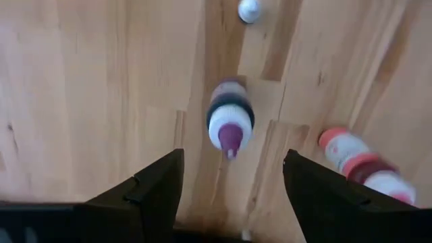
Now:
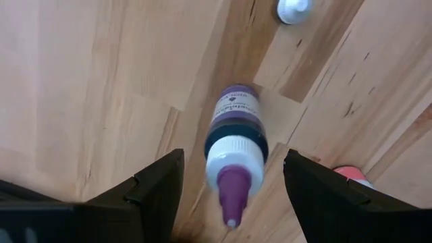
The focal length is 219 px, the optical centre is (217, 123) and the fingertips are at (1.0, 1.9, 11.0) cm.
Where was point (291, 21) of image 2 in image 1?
[250, 20]
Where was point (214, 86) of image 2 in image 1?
[208, 85]
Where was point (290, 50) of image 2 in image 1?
[259, 43]
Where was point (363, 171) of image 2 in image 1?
[349, 127]
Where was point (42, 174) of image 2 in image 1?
[78, 195]
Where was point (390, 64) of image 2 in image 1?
[340, 37]
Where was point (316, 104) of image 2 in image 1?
[292, 80]
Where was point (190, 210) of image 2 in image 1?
[211, 200]
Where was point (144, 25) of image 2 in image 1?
[144, 49]
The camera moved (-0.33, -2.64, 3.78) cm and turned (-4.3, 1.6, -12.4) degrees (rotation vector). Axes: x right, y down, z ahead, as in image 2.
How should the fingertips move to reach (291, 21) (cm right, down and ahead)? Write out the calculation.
In image 1: (250, 20)
Lens distortion: small
With the camera's turn undone = (250, 20) rotated by (4.3, -1.6, 12.4) degrees = (269, 9)
Disparity in x = 269 - 291 = -22 px
Pixels from centre = 269 - 217 = 52 px
Depth = (focal length · move right - pixels from centre · move ahead) / disparity = (219 · (-0.33) - 52 · 3.78) / (-22) = (-72.27 - 196.56) / (-22) = -268.83 / (-22) = 12.2 cm
Right of the camera = (x - centre x) · depth / focal length = (291 - 217) · 12.2 / 219 = 4.1 cm
Down from the camera = (y - centre y) · depth / focal length = (21 - 123) · 12.2 / 219 = -5.7 cm
Offset = (right, down, depth) - fingertips = (4.1, -5.7, 12.2) - (1.0, 1.9, 11.0) = (3.1, -7.6, 1.2) cm
Would the fingertips close on that exact spot? no
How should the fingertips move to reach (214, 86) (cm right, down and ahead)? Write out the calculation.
In image 1: (208, 85)
Lens distortion: small
With the camera's turn undone = (208, 85) rotated by (4.3, -1.6, 12.4) degrees = (212, 66)
Disparity in y = 66 - 86 = -20 px
Pixels from centre = 66 - 123 = -57 px
Depth = (focal length · move down - pixels from centre · move ahead) / disparity = (219 · (-2.64) - (-57) · 3.78) / (-20) = (-578.16 - (-215.46)) / (-20) = -362.7 / (-20) = 18.1 cm
Right of the camera = (x - centre x) · depth / focal length = (214 - 217) · 18.1 / 219 = -0.2 cm
Down from the camera = (y - centre y) · depth / focal length = (86 - 123) · 18.1 / 219 = -3.1 cm
Offset = (right, down, depth) - fingertips = (-0.2, -3.1, 18.1) - (1.0, 1.9, 11.0) = (-1.2, -5.0, 7.1) cm
Would the fingertips close on that exact spot? no
